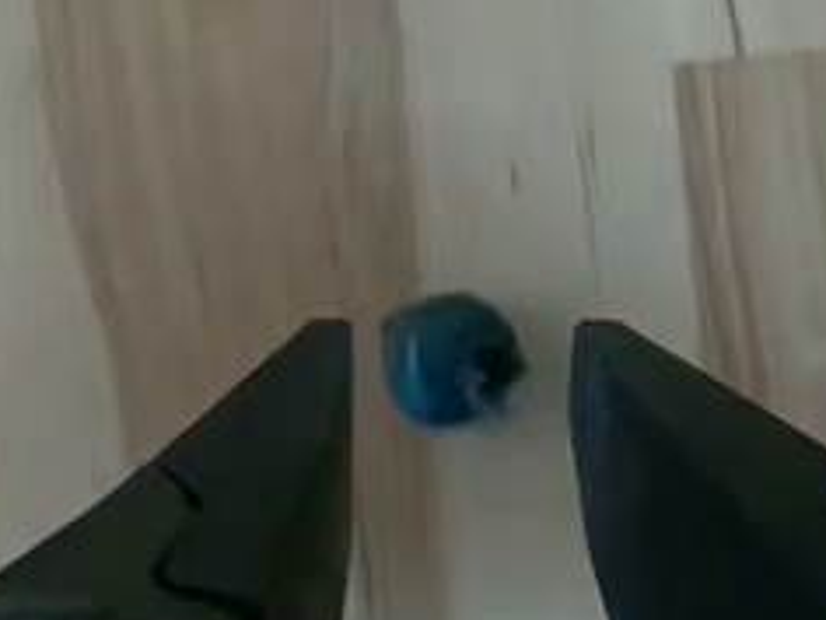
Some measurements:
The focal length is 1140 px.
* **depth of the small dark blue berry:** 12 cm
